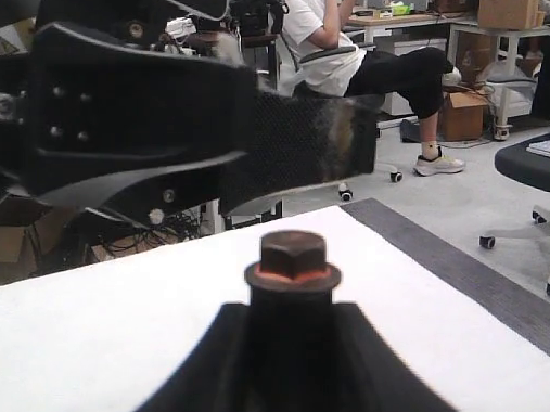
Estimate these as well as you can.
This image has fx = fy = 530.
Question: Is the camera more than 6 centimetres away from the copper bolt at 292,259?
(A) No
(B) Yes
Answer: (B) Yes

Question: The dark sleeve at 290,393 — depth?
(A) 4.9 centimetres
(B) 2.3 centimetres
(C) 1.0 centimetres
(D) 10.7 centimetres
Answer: (D) 10.7 centimetres

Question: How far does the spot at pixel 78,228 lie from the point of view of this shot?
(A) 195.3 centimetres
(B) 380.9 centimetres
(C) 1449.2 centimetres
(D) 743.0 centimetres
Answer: (A) 195.3 centimetres

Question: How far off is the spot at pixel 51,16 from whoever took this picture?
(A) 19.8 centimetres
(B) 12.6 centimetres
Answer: (A) 19.8 centimetres

